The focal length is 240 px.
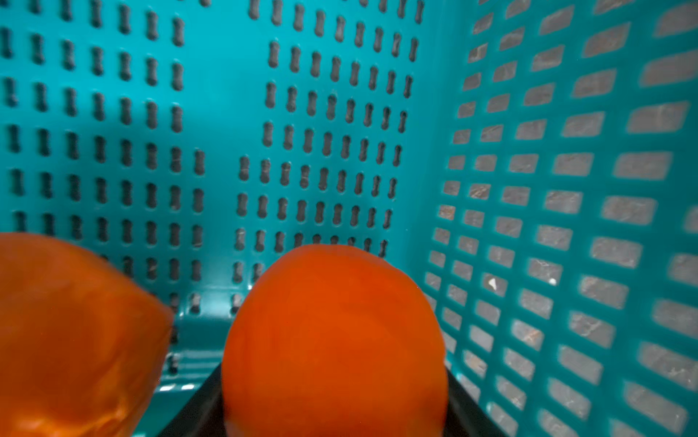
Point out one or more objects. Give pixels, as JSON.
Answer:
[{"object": "orange", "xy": [332, 332]}, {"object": "teal basket", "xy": [529, 189]}]

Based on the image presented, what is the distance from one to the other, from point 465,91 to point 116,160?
0.497 ft

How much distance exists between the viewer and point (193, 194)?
0.346ft

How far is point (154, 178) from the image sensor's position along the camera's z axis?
0.331 feet

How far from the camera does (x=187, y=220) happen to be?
106 mm

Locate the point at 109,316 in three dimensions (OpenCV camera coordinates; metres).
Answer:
(-0.061, 0.025, 0.066)

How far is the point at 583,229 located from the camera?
72mm

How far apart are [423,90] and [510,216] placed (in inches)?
2.62

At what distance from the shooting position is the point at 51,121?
0.296ft

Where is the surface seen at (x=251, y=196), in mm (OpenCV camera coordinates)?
(-39, -9, 110)

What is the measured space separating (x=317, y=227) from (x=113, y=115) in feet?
0.29

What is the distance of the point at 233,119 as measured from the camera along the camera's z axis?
103 millimetres

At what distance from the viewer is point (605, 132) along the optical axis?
69 millimetres

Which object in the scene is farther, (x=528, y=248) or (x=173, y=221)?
(x=173, y=221)

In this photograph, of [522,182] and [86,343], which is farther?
[522,182]

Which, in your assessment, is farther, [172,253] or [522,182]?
[172,253]

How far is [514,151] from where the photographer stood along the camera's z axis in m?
0.09

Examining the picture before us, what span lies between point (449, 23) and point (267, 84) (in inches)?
3.48
